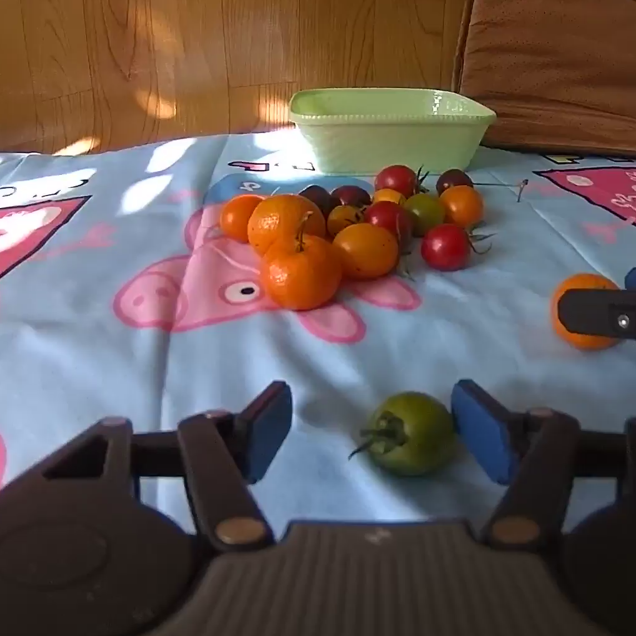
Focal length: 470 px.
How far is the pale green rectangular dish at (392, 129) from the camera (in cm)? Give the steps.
True size ≈ 15.1 cm
Edge pixels: (298, 132), (485, 132)
Size in the image = 485 - 298 = 187 px
Distance from the camera = focal length · true size / size in the image = 470 · 15.1 / 187 = 38.0 cm
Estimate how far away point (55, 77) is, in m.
0.442
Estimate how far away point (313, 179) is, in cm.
36.9
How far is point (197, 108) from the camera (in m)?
0.515
